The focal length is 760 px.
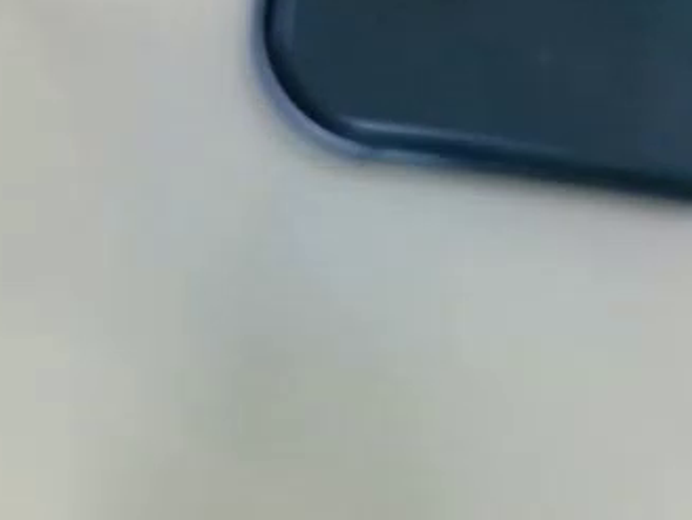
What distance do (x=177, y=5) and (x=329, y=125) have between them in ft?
0.292

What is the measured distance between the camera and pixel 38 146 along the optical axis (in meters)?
0.328

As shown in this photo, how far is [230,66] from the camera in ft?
1.097

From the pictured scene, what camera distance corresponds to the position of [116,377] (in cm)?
33.2

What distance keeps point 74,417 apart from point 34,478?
0.037m

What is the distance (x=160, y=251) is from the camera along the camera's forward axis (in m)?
0.334

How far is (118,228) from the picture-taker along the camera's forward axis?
0.332 metres

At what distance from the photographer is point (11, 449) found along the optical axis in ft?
1.076

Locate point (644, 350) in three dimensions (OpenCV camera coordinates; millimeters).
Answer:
(146, 42, 353)

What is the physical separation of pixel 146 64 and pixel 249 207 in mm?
81

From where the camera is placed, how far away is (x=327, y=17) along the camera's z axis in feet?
1.093

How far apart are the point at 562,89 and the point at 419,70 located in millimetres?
68

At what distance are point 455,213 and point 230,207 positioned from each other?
0.329ft

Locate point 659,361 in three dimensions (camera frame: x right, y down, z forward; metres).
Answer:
(0.154, 0.047, 0.354)

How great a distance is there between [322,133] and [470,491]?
6.98 inches

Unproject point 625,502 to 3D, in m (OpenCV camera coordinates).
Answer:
(0.142, 0.118, 0.354)

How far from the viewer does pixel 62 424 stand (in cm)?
33.0

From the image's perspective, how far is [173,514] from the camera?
0.335m
